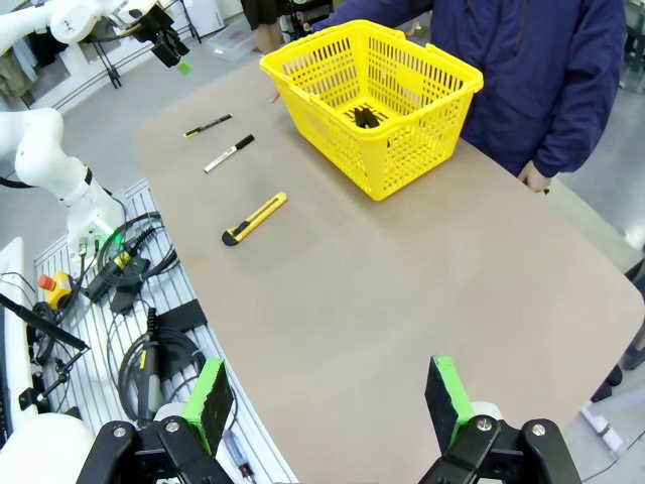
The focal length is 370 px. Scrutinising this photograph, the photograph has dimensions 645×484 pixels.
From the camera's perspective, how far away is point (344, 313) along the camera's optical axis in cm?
54.8

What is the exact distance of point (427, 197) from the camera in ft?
1.982

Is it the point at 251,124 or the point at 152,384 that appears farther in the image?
the point at 251,124

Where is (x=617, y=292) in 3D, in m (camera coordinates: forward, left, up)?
(0.411, -0.454, -0.059)

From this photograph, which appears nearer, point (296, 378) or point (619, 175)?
point (296, 378)

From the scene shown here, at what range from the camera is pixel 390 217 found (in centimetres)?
61.1

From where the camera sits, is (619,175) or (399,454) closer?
(399,454)

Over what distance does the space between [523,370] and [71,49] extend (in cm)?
415.6

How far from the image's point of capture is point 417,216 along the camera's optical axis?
23.42 inches

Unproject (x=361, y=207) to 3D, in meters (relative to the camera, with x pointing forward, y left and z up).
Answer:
(0.638, -0.085, 0.081)

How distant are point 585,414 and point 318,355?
112.8 cm

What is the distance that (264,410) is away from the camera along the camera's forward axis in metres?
0.501

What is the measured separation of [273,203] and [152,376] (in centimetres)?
37.1

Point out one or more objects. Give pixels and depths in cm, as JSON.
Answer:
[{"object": "black stapler", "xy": [363, 115], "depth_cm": 70.3}, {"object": "control box", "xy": [122, 277], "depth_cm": 68.2}]

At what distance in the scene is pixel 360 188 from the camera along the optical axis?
0.655 m

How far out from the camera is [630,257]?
3.913 feet

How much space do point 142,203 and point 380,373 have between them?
69.9cm

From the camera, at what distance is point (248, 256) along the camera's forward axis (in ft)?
2.177
